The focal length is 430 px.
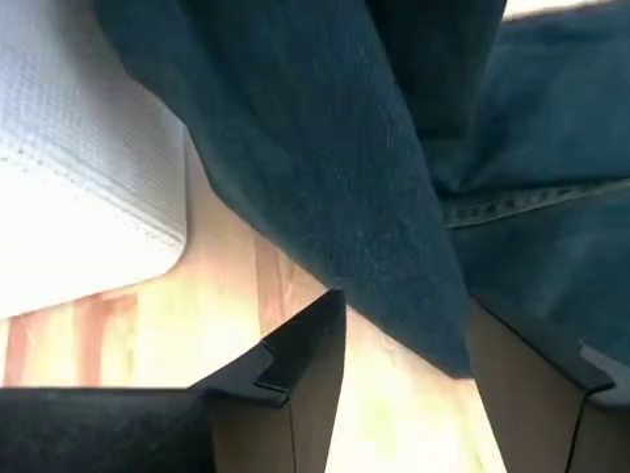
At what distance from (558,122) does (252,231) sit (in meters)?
0.180

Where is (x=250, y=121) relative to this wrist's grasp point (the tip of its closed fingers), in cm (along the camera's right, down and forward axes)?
(-4.2, -5.8, 3.5)

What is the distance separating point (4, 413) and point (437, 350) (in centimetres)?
15.6

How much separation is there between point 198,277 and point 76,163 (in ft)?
0.323

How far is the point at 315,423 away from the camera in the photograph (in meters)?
0.073

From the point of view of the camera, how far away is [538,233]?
0.192 metres

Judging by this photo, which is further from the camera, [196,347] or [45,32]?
[196,347]

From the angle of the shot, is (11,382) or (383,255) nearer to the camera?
(383,255)

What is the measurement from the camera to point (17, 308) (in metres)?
0.252

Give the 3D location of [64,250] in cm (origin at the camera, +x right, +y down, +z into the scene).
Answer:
(-10.9, 0.6, 19.7)

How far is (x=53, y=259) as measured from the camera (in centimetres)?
20.2

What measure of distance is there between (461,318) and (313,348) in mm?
107

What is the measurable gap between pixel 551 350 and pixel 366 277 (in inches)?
3.93

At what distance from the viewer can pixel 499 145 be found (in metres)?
0.209

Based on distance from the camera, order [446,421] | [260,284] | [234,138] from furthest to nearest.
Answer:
[260,284] → [446,421] → [234,138]

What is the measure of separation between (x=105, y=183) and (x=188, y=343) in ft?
0.324

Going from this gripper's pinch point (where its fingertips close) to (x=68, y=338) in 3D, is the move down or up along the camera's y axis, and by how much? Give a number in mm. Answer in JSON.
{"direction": "down", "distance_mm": 40}

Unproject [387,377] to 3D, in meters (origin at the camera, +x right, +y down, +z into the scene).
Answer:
(0.037, 0.071, 0.210)

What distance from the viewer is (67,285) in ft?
0.769

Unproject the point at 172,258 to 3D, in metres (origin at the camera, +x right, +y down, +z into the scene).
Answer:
(-0.080, 0.012, 0.251)

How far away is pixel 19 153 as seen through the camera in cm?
15.4

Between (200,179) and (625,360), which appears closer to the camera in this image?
(625,360)

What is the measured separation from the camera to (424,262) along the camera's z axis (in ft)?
0.511

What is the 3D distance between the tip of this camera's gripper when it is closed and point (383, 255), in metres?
0.052

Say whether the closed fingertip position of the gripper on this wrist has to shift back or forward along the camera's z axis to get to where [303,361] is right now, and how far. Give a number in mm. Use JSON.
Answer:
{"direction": "back", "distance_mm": 40}

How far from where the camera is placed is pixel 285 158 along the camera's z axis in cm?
14.8

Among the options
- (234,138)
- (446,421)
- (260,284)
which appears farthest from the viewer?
(260,284)
